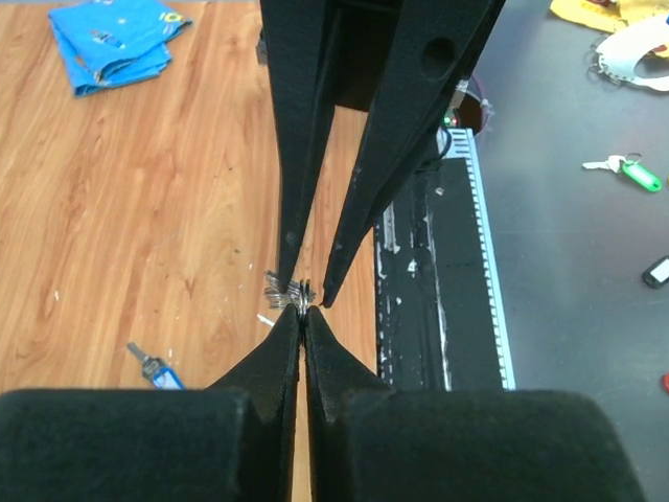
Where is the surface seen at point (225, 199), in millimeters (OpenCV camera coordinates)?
(-134, -63, 543)

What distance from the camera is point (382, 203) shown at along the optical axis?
0.439 ft

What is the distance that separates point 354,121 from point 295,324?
0.52 m

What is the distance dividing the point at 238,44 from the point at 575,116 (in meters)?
0.49

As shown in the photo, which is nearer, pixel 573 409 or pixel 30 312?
pixel 573 409

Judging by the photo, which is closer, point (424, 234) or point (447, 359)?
point (447, 359)

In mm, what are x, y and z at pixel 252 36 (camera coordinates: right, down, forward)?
(-127, -329, 685)

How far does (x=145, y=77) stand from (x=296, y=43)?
61.7 centimetres

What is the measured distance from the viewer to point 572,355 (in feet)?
1.52

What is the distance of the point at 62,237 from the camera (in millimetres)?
513

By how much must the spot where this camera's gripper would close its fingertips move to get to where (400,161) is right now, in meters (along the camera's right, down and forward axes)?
(0.029, -0.045, -0.022)

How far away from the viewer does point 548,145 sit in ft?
1.94

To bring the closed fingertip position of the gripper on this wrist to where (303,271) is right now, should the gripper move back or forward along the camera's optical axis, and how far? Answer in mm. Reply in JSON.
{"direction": "forward", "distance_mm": 352}

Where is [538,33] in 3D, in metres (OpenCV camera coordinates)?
(0.303, -0.324, 0.693)

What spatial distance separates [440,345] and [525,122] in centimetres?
33.3

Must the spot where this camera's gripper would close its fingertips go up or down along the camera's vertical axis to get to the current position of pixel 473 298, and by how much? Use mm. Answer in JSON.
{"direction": "down", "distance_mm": 30}

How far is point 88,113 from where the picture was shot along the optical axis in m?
0.61

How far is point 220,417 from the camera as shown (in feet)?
0.11

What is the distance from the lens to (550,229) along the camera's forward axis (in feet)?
1.75

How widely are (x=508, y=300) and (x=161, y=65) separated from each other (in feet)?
1.86

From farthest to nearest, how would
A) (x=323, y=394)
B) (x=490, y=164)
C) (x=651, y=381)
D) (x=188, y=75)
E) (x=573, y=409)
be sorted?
(x=188, y=75)
(x=490, y=164)
(x=651, y=381)
(x=323, y=394)
(x=573, y=409)

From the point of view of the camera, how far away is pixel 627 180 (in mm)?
566

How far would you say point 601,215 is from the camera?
0.54 meters

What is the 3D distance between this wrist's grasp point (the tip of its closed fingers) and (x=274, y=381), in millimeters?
67

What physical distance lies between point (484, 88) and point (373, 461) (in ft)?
2.24

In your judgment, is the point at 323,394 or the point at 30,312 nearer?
the point at 323,394

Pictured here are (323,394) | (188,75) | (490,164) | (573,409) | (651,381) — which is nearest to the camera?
(573,409)
